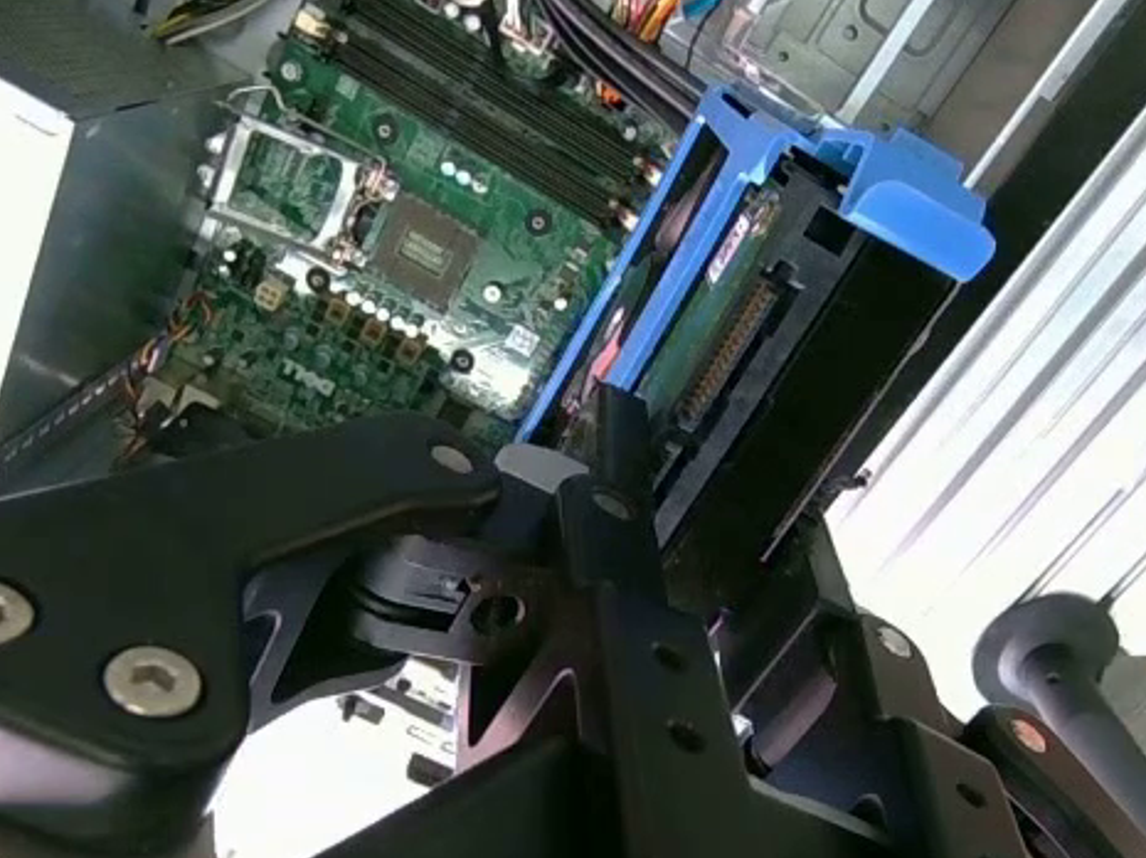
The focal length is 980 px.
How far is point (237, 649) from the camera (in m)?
0.074
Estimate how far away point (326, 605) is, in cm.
10.5
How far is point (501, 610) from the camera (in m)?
0.113
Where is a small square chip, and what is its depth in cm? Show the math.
Position in the image: (427, 250)
Edge pixels: (383, 232), (467, 274)
Size in pixels = √((467 − 383)² + (274 − 232)²) = 94 px
Physical size ≈ 4.1 cm
Depth = focal length × physical size / size in pixels = 980 × 4.1 / 94 = 42.7 cm
